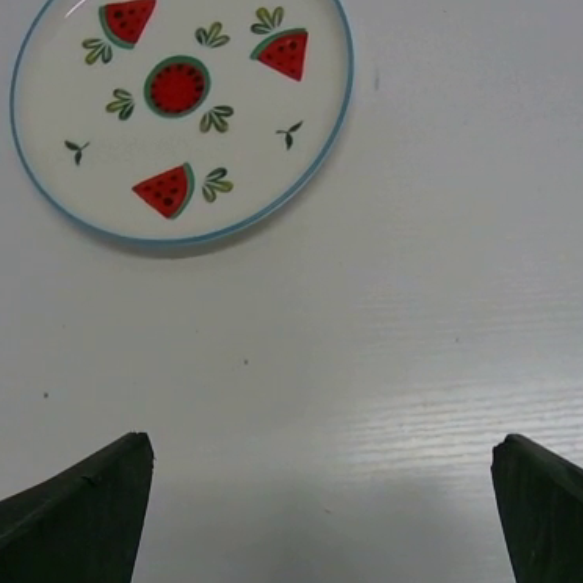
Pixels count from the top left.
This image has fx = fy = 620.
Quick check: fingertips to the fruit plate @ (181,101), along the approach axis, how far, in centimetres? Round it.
Around 29 cm to go.
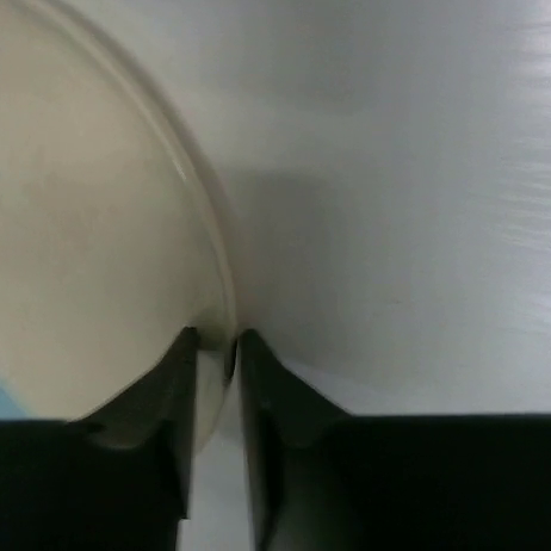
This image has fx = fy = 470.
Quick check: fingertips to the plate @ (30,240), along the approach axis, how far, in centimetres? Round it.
Around 4 cm to go.
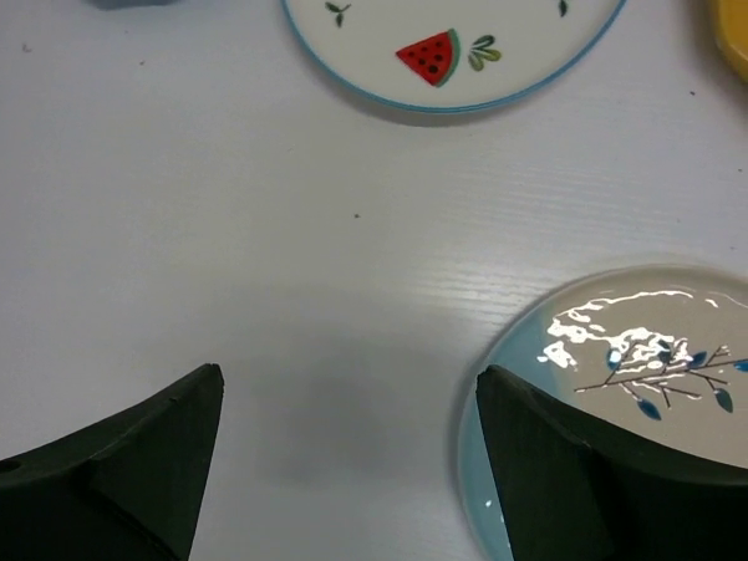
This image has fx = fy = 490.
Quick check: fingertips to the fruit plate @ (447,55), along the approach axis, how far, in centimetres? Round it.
Around 21 cm to go.
